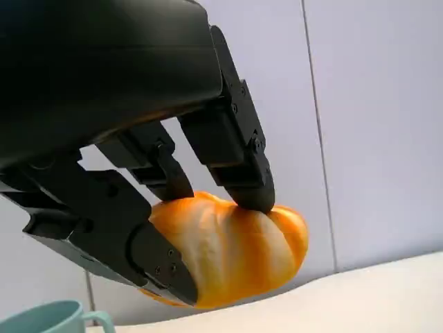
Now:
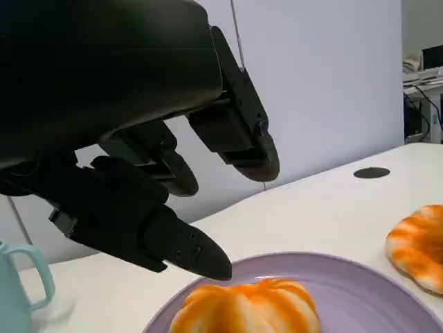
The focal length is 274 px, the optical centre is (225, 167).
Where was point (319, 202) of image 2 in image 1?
[412, 301]
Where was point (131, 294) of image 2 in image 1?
out of view
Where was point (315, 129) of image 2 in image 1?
[398, 211]
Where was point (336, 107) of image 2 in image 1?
[422, 190]
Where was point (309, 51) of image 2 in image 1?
[392, 131]
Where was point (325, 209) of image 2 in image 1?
[424, 313]
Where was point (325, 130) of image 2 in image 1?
[409, 214]
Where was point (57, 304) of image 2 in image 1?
out of view
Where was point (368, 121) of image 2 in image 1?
out of view
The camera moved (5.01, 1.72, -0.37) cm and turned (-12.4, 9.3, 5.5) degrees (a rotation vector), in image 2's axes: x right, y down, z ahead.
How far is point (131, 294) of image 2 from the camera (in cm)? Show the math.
Match in image 1: out of view, so can't triangulate
Depth ≈ 30.0 cm
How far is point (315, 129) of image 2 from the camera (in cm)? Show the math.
Match in image 1: (398, 211)
Lens distortion: small
Corrected for the turn = (398, 211) rotated by (12.4, -9.3, -5.5) degrees = (341, 137)
Disparity in x = 341 - 315 = 26 px
Pixels from centre = 341 - 225 = 116 px
Depth = (focal length × move right - pixels from centre × move ahead) / disparity = (274 × 5.01 - 116 × (-0.37)) / 26 = (1372.74 - (-42.92)) / 26 = 1415.66 / 26 = 54.4 cm
